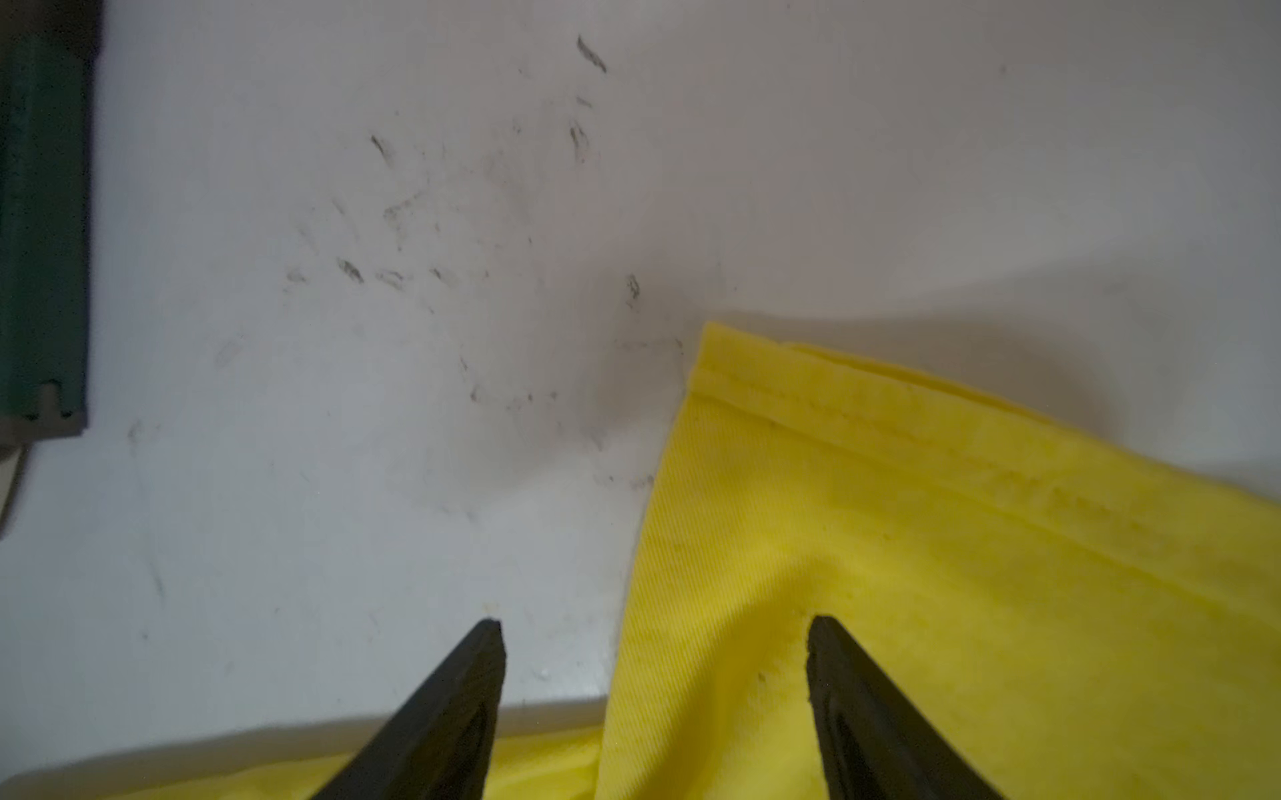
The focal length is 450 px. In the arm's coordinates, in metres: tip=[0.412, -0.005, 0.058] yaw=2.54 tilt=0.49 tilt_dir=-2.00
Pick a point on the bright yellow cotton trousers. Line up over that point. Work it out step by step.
Bright yellow cotton trousers: pixel (1051, 581)
Spot straight below the gripper: (661, 576)
Offset right in the picture ≈ 0.105 m
Offset up in the picture ≈ 0.004 m
Picture right, in the arm's axes = (cos(yaw), sin(yaw)) = (cos(2.54), sin(2.54)) = (-0.824, 0.566)
Picture up, in the arm's axes = (-sin(yaw), cos(yaw)) = (-0.566, -0.824)
Move = offset right × picture right + offset up × picture up = 0.105 × (-0.824, 0.566) + 0.004 × (-0.566, -0.824) = (-0.089, 0.056) m
New position = tip + move = (0.412, -0.005) + (-0.089, 0.056) = (0.323, 0.051) m
Length of the move = √((-0.089)² + 0.056²) = 0.105 m
Lined up already (within 0.02 m)? 0.105 ≥ 0.02, so no
